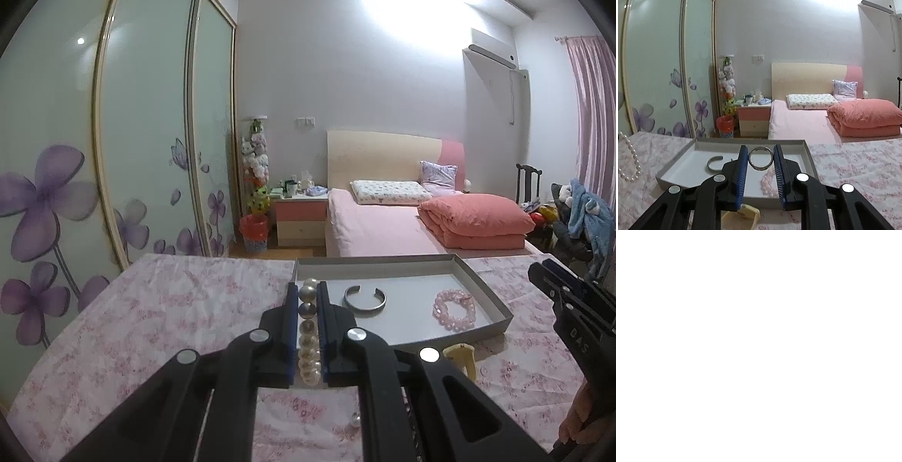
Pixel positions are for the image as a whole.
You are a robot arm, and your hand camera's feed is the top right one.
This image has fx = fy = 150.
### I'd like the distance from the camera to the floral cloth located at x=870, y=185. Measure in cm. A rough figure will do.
~23 centimeters

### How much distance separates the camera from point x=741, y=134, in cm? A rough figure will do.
~211 centimeters

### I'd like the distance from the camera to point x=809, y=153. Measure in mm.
~335 millimeters

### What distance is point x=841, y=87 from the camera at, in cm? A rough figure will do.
~189 centimeters

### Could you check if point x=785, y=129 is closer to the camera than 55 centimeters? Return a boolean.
false

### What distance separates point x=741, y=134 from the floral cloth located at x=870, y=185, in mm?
~1955 millimeters

